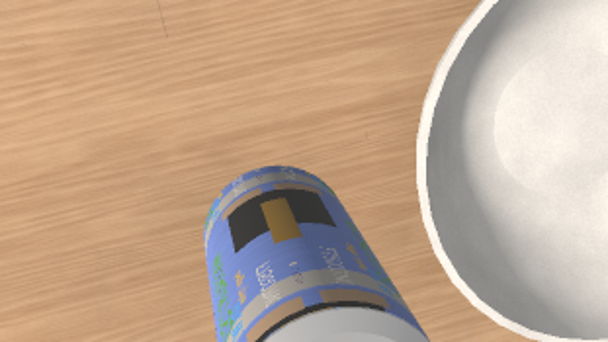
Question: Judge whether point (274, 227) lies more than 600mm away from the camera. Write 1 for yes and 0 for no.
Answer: 0

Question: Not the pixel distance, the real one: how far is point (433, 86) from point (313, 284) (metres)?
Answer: 0.087m

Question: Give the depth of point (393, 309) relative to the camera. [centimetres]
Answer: 20.3cm

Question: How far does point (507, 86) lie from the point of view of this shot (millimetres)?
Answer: 321mm

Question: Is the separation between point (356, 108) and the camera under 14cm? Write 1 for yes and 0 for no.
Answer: 0

